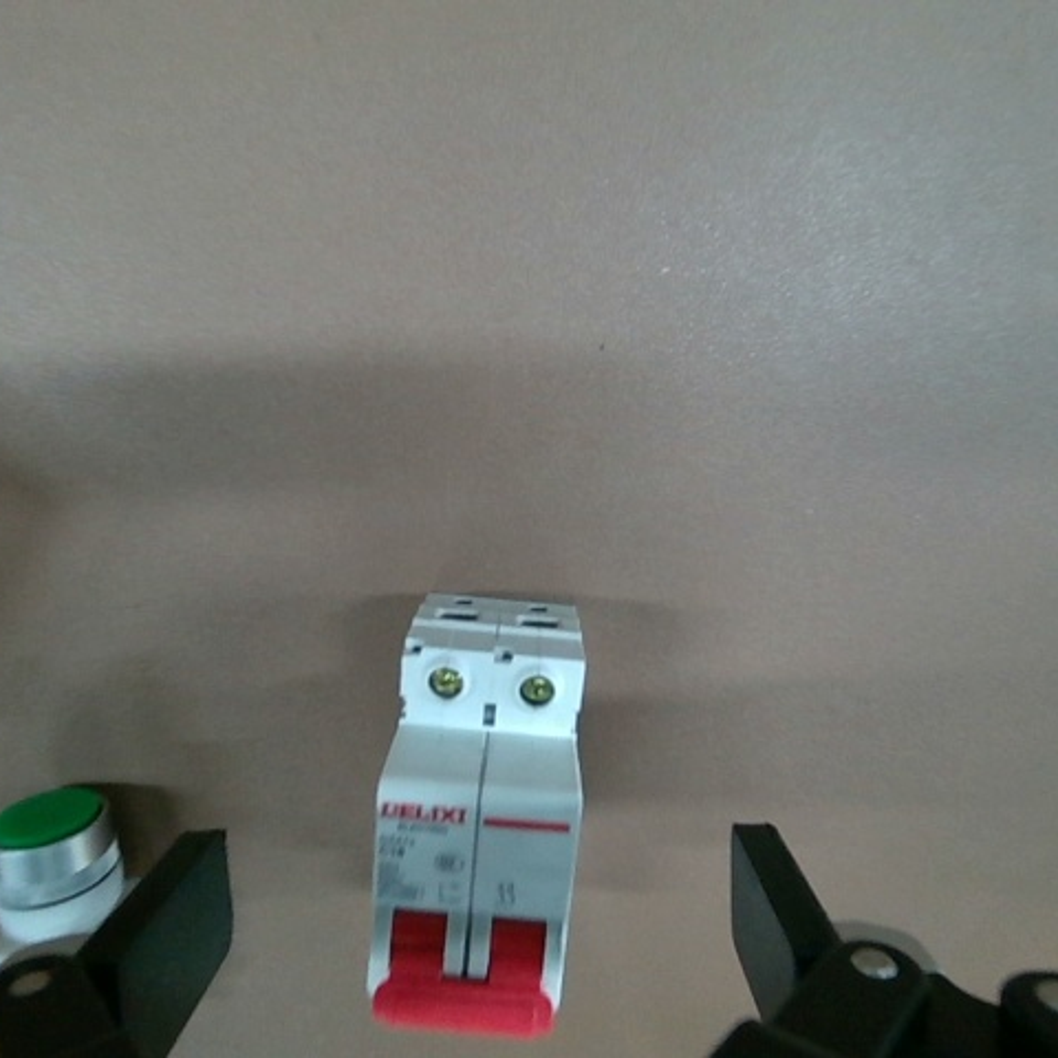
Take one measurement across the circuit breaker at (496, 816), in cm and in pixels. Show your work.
Real size ≈ 3.6 cm
Endpoints: (379, 807), (581, 823)
Size in the image = √((581 − 379)² + (823 − 807)²) = 203 px
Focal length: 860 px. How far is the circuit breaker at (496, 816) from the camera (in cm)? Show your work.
Distance from the camera = focal length × real size / size in the image = 860 × 3.6 / 203 = 15.3 cm
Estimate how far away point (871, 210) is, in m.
0.186
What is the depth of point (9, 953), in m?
0.199
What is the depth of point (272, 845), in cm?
22.2
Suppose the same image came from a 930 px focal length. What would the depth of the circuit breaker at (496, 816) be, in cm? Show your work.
Distance from the camera = focal length × real size / size in the image = 930 × 3.6 / 203 = 16.5 cm
